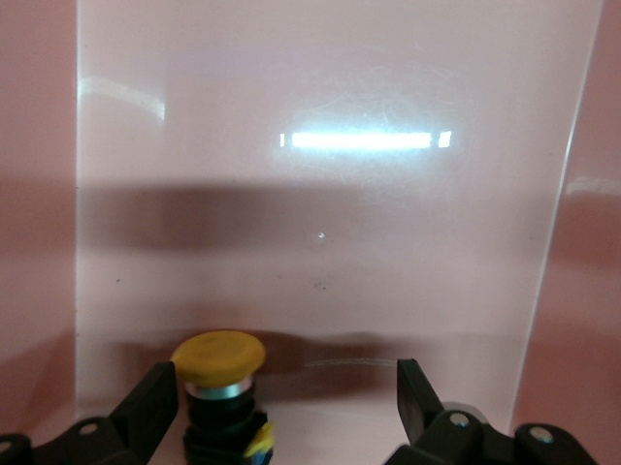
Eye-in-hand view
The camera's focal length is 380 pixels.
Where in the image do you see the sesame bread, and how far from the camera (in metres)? sesame bread not found
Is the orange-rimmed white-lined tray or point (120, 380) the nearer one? orange-rimmed white-lined tray not found
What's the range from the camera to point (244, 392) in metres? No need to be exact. 0.15m
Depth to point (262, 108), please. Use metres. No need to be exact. 0.16m
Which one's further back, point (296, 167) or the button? point (296, 167)
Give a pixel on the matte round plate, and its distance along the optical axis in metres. no matte round plate visible
